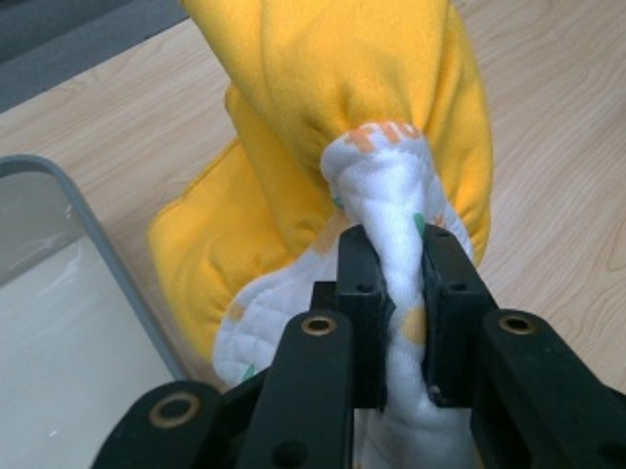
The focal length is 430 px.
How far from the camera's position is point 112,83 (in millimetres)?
432

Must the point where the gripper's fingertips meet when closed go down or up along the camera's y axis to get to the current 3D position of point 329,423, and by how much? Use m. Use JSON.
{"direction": "down", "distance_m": 0.016}

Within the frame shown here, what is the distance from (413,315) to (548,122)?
1.164 ft

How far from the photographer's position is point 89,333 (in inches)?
12.28

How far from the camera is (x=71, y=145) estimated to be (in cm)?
39.8

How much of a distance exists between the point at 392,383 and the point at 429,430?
0.011 meters

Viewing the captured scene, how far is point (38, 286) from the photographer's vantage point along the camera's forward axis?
33.2 centimetres

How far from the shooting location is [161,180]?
37.0cm

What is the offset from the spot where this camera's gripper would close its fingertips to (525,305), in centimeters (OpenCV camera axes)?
(13.1, 4.3, 17.6)

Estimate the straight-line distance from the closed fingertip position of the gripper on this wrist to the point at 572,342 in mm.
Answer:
234

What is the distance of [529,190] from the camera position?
330 millimetres

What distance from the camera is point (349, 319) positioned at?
3.08 inches

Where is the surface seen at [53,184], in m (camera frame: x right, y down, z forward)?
(-0.164, -0.032, 0.284)

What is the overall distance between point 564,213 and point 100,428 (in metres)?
0.363

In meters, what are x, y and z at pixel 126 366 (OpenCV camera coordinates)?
(-0.125, 0.089, 0.298)

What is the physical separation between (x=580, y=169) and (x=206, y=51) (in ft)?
1.216

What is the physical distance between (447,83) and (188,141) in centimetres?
31.4

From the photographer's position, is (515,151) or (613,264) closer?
(613,264)

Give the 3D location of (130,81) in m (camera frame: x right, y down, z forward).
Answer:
(-0.178, -0.151, 0.431)

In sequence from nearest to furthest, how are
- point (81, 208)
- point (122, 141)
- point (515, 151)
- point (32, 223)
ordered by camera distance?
point (81, 208)
point (32, 223)
point (515, 151)
point (122, 141)

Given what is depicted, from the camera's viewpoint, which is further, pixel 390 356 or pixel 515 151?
pixel 515 151

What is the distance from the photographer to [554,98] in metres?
0.373

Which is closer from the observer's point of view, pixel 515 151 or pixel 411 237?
pixel 411 237

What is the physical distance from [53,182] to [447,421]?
0.935 feet

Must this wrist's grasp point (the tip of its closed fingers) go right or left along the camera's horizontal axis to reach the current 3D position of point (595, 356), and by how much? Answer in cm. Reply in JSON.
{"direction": "right", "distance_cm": 17.0}

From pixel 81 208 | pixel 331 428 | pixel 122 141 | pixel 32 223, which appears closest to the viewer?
pixel 331 428

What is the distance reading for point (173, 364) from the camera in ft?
0.679
